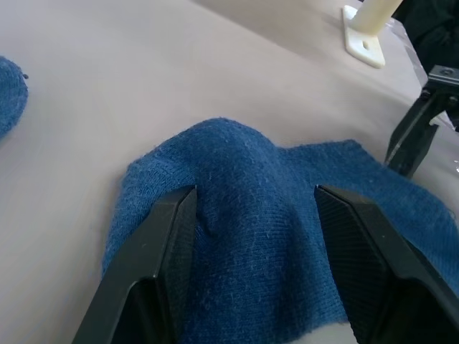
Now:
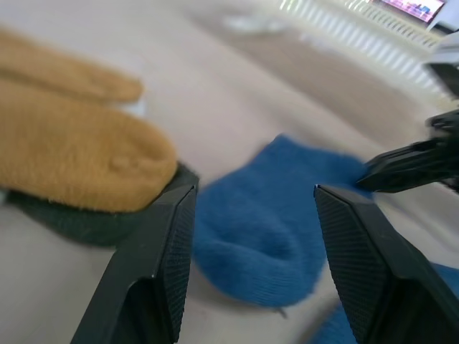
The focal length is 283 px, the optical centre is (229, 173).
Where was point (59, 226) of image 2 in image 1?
out of view
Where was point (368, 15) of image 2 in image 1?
out of view
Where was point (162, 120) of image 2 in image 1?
out of view
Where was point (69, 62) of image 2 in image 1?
out of view
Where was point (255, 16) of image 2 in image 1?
out of view
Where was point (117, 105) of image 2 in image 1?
out of view
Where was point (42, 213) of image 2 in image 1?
out of view
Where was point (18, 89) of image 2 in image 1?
out of view
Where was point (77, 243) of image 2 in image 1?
out of view
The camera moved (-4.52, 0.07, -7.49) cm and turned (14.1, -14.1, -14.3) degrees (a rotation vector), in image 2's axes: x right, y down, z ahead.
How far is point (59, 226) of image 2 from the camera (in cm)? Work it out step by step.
Match in image 1: out of view, so can't triangulate
Depth ~ 12.5 cm
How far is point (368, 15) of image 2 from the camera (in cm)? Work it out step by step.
Match in image 1: out of view, so can't triangulate
Depth ~ 49.9 cm
